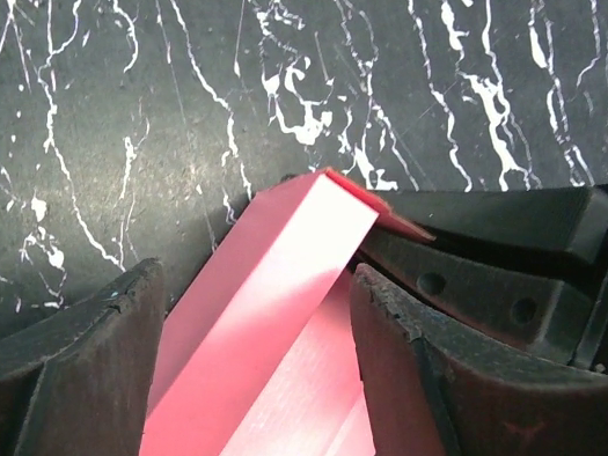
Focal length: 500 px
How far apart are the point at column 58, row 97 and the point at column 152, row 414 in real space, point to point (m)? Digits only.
0.138

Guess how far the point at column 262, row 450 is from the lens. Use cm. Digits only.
23.0

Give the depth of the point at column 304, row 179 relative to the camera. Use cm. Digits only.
17.8

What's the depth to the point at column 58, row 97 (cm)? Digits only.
20.4

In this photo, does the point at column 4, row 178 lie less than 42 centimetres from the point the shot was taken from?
yes

